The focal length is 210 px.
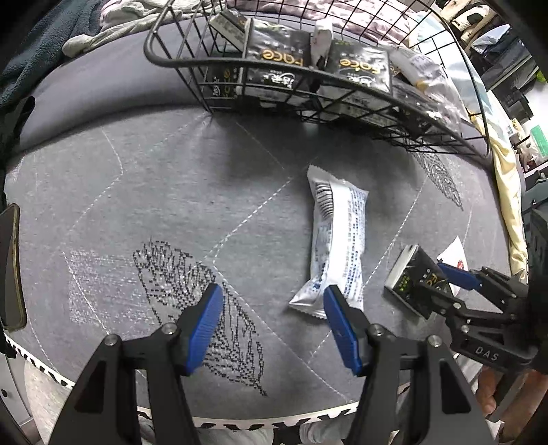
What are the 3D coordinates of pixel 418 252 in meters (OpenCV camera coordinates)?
(0.126, 0.021, 0.148)

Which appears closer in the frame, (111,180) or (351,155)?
(111,180)

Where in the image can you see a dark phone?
(10,267)

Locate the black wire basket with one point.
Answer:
(192, 65)

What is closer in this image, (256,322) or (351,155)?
(256,322)

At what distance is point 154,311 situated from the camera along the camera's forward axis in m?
0.12

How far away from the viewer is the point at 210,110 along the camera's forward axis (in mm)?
157

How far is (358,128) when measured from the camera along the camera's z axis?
16.8 centimetres

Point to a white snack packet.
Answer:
(337, 236)

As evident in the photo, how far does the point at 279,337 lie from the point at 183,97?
8.47 inches

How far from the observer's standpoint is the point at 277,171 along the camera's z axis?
15.4 centimetres

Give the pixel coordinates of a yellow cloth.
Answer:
(506,191)

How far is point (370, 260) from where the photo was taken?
15.1cm

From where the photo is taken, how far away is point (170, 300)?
12.2 centimetres

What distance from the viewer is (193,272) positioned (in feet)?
0.42

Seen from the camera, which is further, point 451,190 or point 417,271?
point 451,190

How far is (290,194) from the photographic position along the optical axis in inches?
5.94

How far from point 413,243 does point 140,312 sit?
22.8cm

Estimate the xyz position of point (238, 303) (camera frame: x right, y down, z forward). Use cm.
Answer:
(-2.2, 4.8, 12.9)

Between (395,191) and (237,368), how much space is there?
194 mm

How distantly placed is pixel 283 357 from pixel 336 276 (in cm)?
6.7
